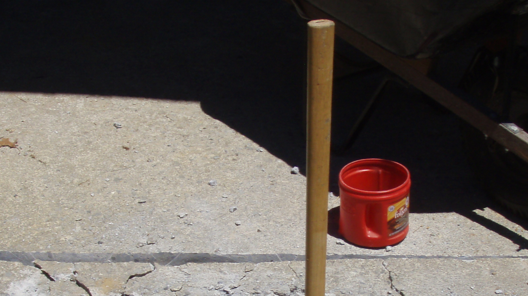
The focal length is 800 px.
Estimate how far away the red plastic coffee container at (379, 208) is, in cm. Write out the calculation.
Edge pixels: (374, 158), (374, 247)
Real size: about 30.7 cm
Apparent size = 247 - 158 = 89 px
Depth = focal length * real size / apparent size = 800 * 30.7 / 89 = 276.0 cm
